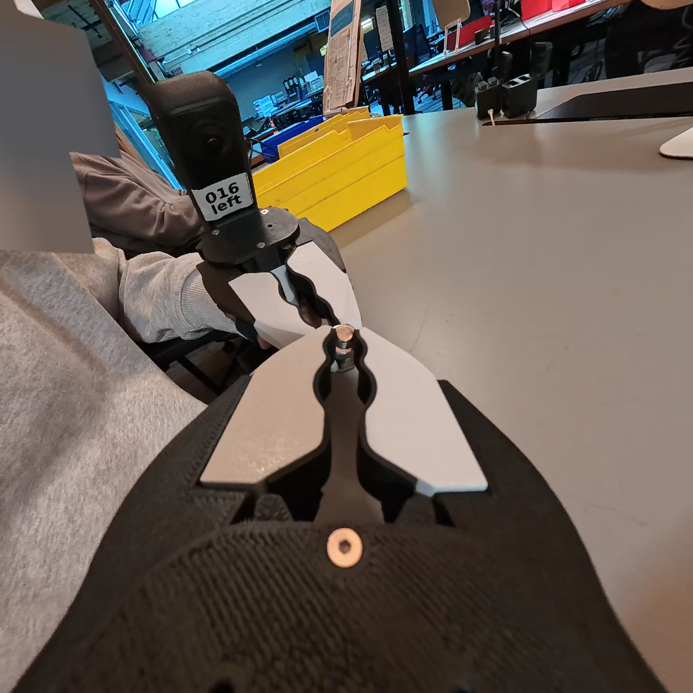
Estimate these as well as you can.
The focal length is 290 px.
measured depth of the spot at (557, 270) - 25.0 centimetres
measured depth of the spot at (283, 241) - 20.4 centimetres
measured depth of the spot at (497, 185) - 39.9 centimetres
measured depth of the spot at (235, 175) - 19.5 centimetres
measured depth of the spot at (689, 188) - 26.1 centimetres
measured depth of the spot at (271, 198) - 43.0 centimetres
